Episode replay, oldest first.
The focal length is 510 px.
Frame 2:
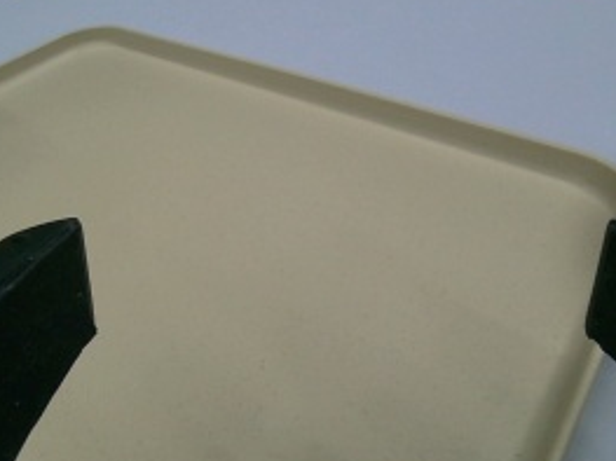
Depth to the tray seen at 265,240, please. 211 mm.
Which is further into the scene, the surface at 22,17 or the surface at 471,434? The surface at 22,17.
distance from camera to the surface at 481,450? 144 mm.
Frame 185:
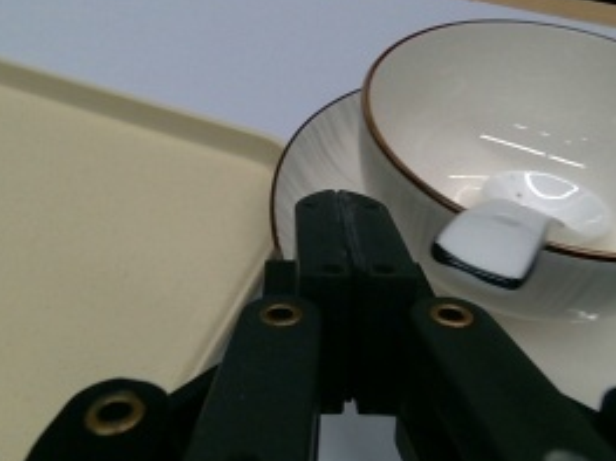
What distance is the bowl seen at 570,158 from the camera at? 193 mm.
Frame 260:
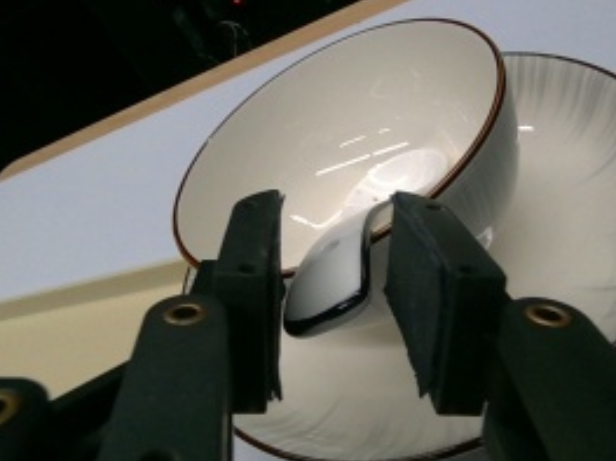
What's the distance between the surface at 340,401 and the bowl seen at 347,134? 100 mm.
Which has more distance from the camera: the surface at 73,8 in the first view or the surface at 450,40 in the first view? The surface at 73,8 in the first view.
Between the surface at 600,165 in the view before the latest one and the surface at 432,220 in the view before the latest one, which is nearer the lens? The surface at 432,220 in the view before the latest one.
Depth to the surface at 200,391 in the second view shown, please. 69 mm.
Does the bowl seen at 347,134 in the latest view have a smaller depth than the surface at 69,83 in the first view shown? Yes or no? Yes.
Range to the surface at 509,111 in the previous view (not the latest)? 197 mm.
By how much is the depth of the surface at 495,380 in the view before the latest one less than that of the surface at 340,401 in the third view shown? 111 mm.
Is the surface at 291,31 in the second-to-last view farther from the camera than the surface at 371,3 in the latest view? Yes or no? No.
